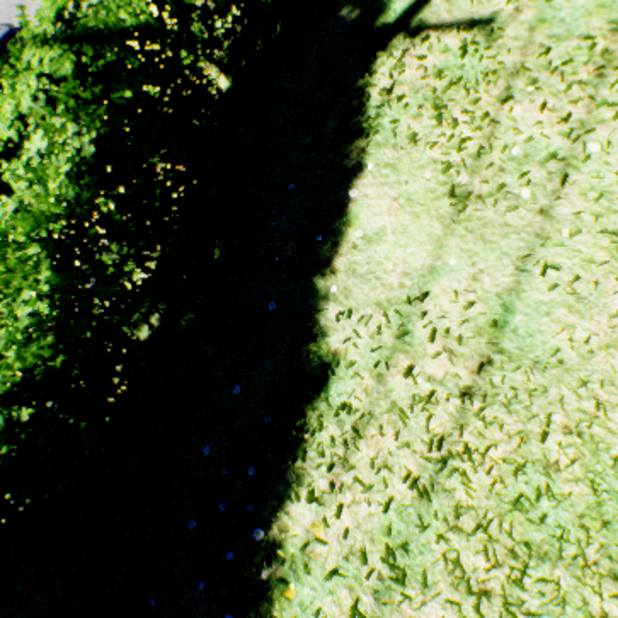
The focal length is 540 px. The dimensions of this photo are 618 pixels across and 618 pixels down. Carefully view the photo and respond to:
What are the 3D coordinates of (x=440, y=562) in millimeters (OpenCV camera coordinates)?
(861, 1621, 3564)

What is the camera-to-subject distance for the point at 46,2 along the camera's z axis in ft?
15.2

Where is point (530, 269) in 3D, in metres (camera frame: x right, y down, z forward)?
(1.63, -0.29, 3.88)

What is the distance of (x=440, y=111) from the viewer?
4692mm

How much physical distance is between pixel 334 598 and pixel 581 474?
1.85m

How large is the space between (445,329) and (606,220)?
138cm

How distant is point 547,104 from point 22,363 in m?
4.34

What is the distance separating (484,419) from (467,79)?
3039mm

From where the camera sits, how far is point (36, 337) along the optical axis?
367 centimetres

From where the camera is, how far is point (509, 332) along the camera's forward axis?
3811 millimetres

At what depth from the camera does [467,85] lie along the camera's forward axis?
4.66 metres

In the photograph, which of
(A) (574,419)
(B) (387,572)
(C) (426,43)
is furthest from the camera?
(C) (426,43)

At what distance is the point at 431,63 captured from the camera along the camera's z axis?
198 inches

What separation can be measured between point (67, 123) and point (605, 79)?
413cm

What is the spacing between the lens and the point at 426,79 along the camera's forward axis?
16.4 ft

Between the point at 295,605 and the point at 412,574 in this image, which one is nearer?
the point at 412,574

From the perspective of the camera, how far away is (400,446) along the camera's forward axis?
3.91 m

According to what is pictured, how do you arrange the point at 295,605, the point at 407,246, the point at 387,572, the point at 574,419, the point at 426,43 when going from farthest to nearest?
the point at 426,43 > the point at 407,246 > the point at 295,605 > the point at 387,572 > the point at 574,419

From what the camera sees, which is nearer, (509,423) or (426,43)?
(509,423)

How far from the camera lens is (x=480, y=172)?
14.3 ft

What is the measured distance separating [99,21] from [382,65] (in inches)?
103

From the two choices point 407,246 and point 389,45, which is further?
point 389,45

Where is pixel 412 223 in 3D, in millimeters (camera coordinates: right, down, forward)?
(896, -730, 4523)
